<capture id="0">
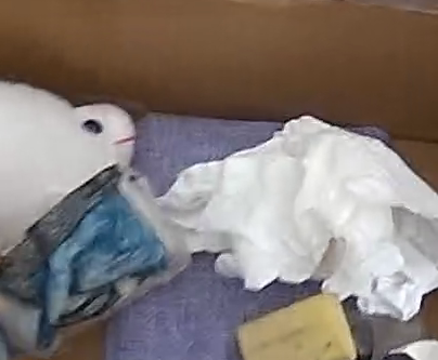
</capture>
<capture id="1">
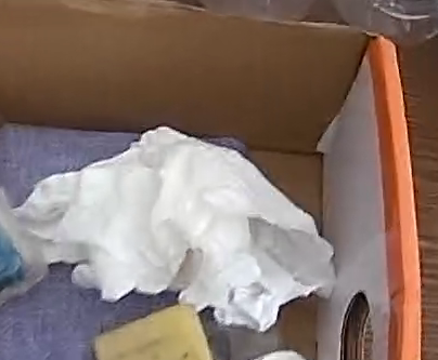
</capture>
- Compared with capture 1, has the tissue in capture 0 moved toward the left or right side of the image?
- right
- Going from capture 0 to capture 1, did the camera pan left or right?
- right
